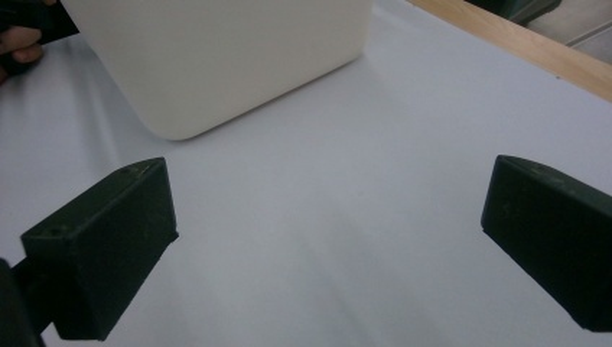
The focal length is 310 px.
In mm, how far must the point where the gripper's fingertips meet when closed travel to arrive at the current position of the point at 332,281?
108

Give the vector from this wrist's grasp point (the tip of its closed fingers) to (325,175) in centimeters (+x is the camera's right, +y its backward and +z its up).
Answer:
(0.7, -14.1, 0.5)

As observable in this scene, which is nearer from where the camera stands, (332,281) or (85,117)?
(332,281)

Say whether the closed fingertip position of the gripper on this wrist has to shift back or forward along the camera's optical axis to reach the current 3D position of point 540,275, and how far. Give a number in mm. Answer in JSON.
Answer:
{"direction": "back", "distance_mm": 38}

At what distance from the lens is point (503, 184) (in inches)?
3.27

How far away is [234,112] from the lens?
28.7 cm

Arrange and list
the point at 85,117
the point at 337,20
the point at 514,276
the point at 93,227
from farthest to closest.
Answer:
the point at 85,117, the point at 337,20, the point at 514,276, the point at 93,227

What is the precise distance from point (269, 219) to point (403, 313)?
4.26 inches

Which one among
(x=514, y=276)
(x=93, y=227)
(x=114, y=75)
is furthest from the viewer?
(x=114, y=75)

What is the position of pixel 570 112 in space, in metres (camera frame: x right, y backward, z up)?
(0.241, -0.283, 0.055)

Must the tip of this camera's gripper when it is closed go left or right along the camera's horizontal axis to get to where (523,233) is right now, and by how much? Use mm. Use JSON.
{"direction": "right", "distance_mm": 46}

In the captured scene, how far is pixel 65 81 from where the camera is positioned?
36.3cm

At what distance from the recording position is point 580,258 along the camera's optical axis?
0.07 m

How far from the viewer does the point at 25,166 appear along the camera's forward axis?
281 millimetres

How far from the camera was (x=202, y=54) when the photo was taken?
0.755 ft

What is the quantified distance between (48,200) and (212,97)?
0.16 meters

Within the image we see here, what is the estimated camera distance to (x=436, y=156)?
0.848ft

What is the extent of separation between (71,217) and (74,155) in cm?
28.2

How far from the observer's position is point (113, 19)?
0.610ft

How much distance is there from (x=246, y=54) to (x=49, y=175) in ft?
0.66

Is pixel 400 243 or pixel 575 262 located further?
pixel 400 243

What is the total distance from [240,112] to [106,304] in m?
0.24

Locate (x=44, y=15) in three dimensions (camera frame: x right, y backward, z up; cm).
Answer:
(-24.1, -28.8, 14.6)

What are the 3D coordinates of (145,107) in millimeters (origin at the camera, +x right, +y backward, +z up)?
(-126, -245, 51)

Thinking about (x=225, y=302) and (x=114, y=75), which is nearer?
(x=225, y=302)

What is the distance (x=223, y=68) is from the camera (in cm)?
24.8

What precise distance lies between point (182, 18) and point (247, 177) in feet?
0.40
